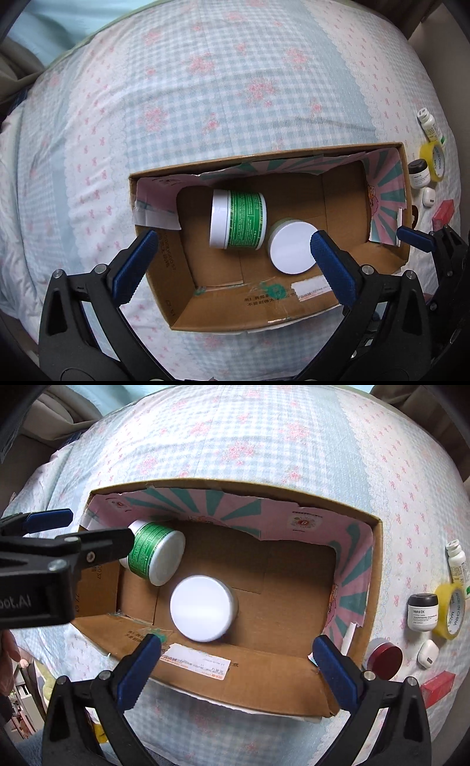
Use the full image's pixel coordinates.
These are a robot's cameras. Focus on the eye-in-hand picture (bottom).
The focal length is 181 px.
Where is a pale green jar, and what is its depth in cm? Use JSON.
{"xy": [204, 608], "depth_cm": 18.3}
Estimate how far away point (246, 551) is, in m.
0.213
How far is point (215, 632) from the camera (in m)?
0.181
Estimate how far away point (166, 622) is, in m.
0.231
